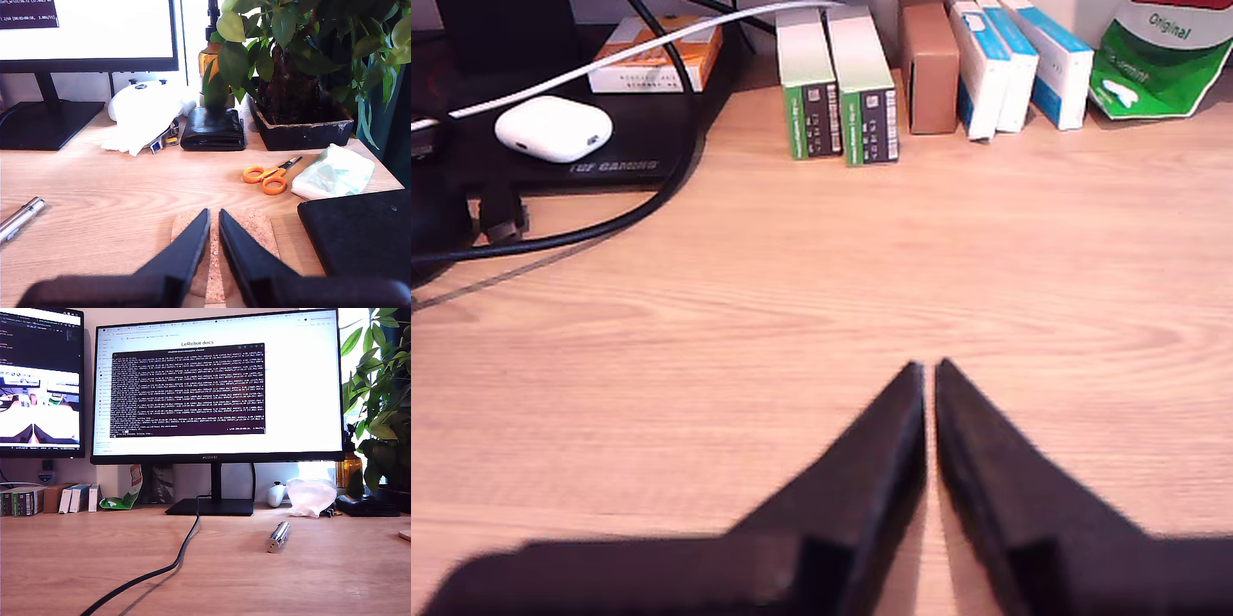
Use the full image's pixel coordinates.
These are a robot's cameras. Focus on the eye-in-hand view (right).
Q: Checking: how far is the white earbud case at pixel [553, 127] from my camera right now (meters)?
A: 0.440 meters
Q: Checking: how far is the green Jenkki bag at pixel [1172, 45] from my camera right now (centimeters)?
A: 54.0 centimeters
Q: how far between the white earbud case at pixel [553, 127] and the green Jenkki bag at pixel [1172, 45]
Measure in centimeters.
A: 40.2 centimeters
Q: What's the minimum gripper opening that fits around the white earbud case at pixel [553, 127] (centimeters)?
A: 5.9 centimeters
